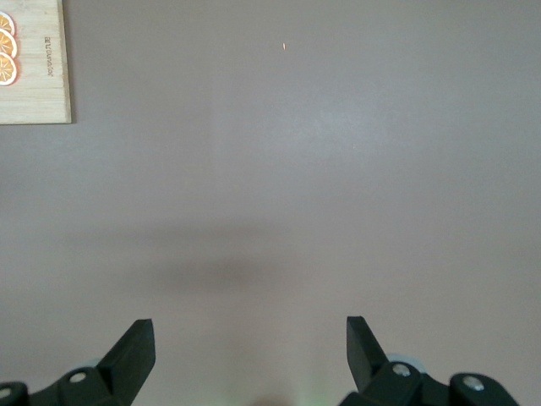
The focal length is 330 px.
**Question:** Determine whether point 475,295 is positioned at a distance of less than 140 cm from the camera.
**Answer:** Yes.

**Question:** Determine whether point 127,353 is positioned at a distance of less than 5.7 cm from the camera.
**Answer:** No.

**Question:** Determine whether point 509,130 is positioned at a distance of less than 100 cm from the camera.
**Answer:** Yes.

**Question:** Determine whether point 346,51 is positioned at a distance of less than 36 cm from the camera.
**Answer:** No.

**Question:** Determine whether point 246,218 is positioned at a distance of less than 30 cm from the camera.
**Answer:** No.

